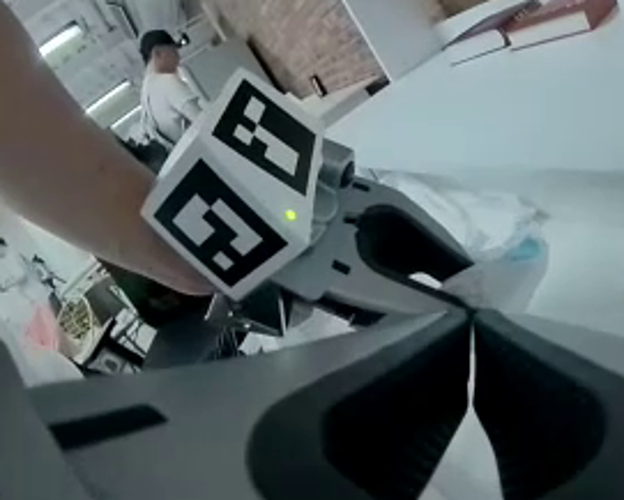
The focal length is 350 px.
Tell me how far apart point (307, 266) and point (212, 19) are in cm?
377.8

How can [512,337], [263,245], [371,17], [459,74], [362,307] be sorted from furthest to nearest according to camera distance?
[371,17] > [459,74] > [362,307] > [263,245] > [512,337]

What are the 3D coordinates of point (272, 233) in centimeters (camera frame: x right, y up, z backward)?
(-1.7, 0.7, -16.3)

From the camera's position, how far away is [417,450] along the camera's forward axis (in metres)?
0.093

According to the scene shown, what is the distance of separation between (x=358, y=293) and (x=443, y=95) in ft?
1.484

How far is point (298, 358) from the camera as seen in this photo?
0.088 metres

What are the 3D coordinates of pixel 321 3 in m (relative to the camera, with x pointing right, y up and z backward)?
(-0.045, 1.141, -1.453)

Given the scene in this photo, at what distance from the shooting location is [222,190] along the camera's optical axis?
6.19 inches

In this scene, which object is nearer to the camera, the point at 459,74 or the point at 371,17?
the point at 459,74

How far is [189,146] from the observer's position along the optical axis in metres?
0.150

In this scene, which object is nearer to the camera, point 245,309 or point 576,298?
point 245,309

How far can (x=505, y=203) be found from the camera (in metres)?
0.361

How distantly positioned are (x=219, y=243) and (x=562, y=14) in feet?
1.770

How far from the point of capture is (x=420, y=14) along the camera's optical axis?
2.864ft

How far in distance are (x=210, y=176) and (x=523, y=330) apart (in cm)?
13.1

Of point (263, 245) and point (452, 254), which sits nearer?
point (263, 245)

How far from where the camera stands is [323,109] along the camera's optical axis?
1622mm

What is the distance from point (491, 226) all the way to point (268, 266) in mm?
302

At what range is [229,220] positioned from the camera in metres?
0.166

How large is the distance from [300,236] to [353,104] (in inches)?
58.79

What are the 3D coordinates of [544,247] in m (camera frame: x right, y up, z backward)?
(0.156, -0.007, -0.211)

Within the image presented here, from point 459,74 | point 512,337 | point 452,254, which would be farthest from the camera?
point 459,74

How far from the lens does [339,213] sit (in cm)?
22.3
